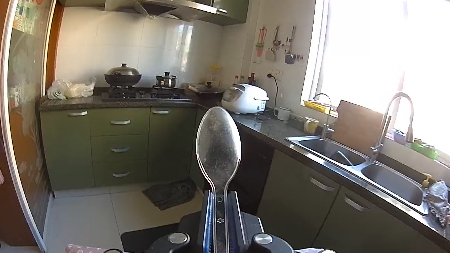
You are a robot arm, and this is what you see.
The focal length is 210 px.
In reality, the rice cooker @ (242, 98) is 21.3 cm wide.
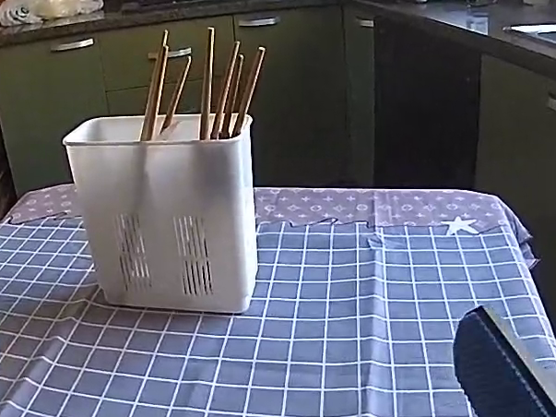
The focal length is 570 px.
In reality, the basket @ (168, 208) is 14.2 cm wide.
